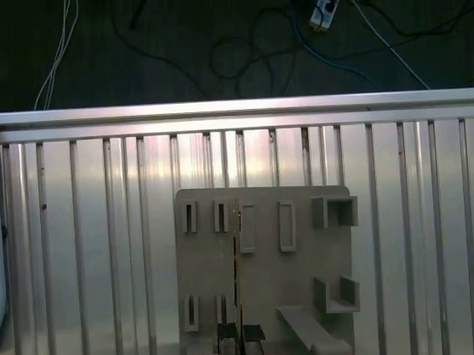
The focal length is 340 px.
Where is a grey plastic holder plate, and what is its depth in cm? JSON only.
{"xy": [294, 236], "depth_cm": 38.7}
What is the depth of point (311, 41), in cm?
123.8
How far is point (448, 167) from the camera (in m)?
0.412
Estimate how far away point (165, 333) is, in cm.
40.0
